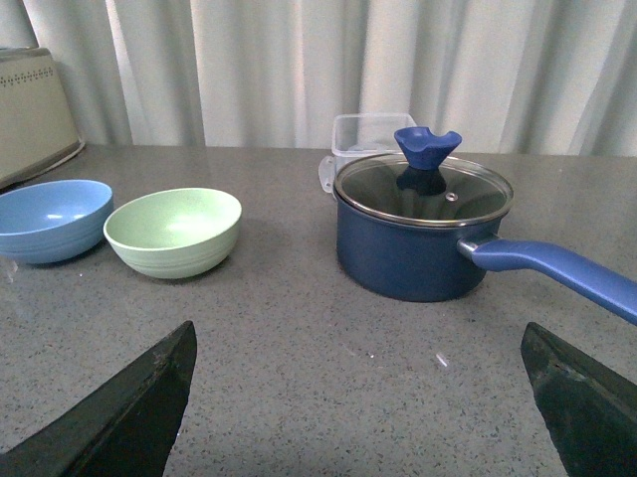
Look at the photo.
How far am I from the green bowl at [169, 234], measured at the fingertips (m)? Leave out the unit.
0.397
